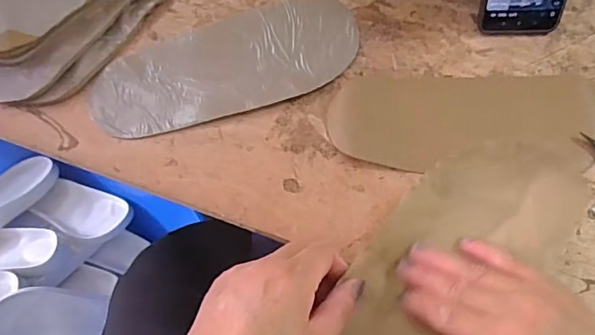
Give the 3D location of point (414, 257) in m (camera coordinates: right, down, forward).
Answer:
(0.083, 0.064, 0.331)

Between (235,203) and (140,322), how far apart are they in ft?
0.832

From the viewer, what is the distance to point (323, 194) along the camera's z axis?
394 mm

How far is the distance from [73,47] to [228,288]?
0.288m

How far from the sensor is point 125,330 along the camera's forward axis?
546 mm

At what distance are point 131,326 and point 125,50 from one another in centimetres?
29.8

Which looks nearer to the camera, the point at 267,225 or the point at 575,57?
the point at 267,225

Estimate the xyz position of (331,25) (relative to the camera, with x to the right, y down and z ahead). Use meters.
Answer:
(0.035, -0.135, 0.474)

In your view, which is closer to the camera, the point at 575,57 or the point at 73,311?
the point at 575,57

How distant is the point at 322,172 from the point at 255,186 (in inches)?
2.20

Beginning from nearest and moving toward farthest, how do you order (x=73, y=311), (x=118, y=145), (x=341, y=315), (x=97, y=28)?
(x=341, y=315)
(x=118, y=145)
(x=97, y=28)
(x=73, y=311)

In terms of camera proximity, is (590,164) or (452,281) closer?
(452,281)

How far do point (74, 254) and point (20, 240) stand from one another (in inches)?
3.72

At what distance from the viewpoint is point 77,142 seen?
432 mm

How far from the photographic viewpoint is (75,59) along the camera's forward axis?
461 mm

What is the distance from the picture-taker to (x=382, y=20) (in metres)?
0.478

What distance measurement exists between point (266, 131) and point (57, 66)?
194 mm

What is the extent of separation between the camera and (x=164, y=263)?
0.580 m

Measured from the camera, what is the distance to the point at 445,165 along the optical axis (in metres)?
0.340

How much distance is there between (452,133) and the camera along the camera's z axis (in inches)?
16.16

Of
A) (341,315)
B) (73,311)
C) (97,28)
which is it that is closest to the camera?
(341,315)

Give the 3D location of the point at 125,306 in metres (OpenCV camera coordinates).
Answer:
(-0.192, 0.158, 0.554)

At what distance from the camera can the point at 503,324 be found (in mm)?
262
